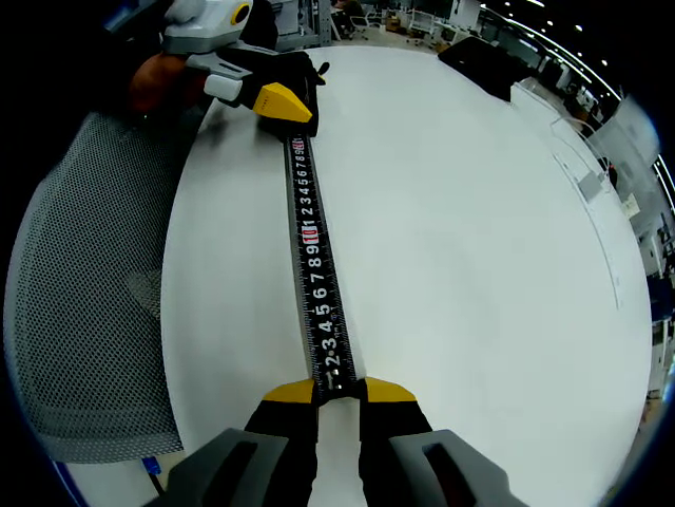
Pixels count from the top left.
Q: Is the blade at [315, 274] at less than 7 cm from the camera? (yes/no)
A: no
Q: Determine the distance from the spot at pixel [451, 211] to the blade at [315, 274].
A: 12.3 cm
Q: nearer the camera? the spot at pixel [455, 171] or the spot at pixel [158, 318]
A: the spot at pixel [158, 318]
Q: distance camera the spot at pixel [424, 351]
A: 13.0 cm
Q: Depth-wise, how much farther is the spot at pixel [489, 129] than the spot at pixel [345, 442]?
A: 10.3 cm
Q: If I'm looking through this camera, how far away is the spot at pixel [451, 211]?
A: 16.4 cm
Q: Estimate depth: the spot at pixel [371, 88].
A: 22.9 cm
